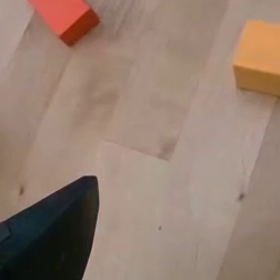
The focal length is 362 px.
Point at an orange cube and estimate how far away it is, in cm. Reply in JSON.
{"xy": [268, 58], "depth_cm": 18.4}
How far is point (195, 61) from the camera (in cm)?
22.5
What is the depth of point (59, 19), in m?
0.24
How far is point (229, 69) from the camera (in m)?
0.22
